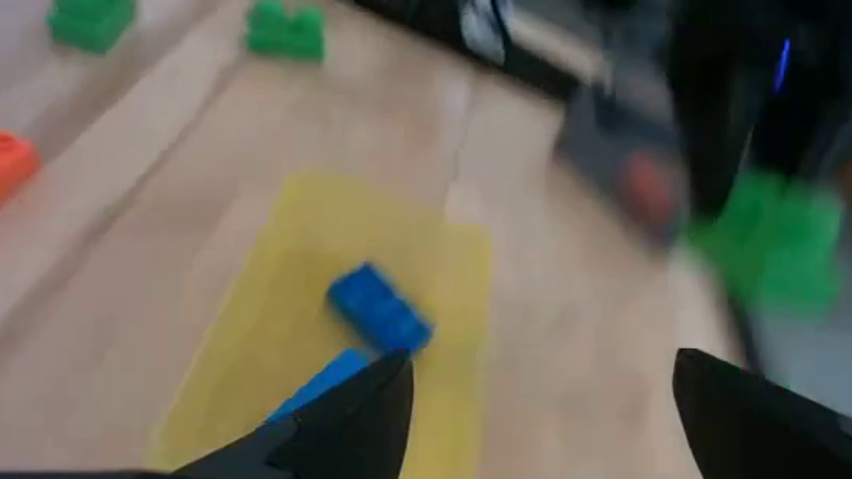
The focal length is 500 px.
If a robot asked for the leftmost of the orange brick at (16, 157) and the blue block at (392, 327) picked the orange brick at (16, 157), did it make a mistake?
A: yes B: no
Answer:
B
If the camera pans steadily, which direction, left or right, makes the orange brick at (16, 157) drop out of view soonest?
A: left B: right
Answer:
B
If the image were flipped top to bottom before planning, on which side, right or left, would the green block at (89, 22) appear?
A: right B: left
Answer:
B
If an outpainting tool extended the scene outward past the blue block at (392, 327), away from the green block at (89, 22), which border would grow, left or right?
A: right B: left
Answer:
A
